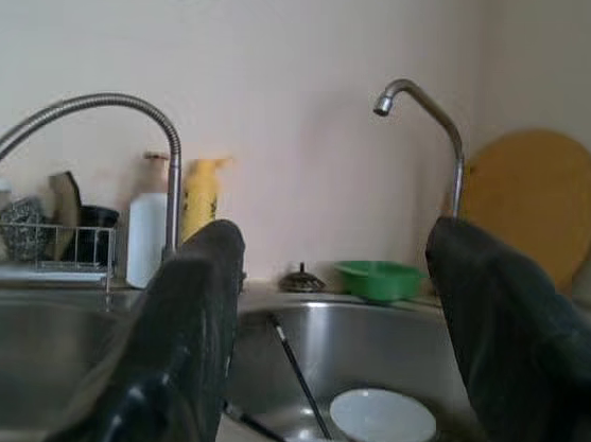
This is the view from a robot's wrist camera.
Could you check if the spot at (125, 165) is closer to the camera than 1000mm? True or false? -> true
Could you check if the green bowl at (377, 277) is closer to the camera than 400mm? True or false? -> false
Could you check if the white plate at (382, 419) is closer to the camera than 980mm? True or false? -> true
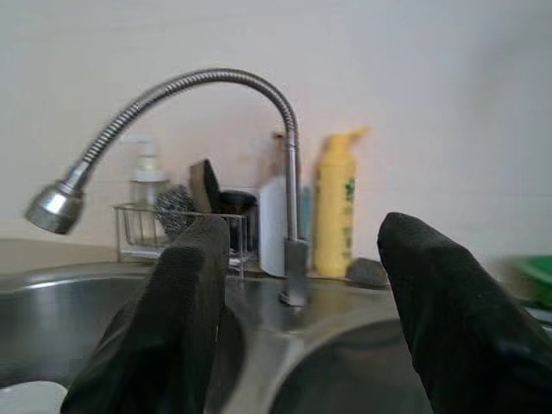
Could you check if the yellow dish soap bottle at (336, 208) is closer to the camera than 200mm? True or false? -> false
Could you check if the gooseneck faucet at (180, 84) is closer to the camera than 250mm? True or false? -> false
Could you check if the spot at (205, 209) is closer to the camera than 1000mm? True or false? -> true
